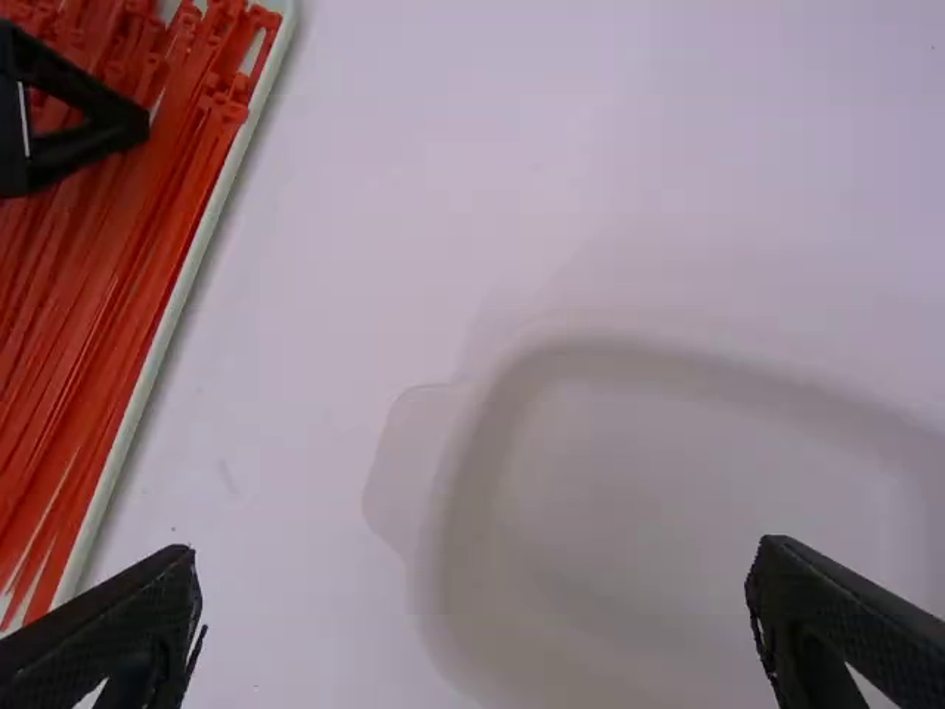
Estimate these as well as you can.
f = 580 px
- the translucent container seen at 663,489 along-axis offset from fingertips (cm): 11.5
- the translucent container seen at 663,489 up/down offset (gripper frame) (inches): down 2.9
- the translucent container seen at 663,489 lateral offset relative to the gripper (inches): right 2.9
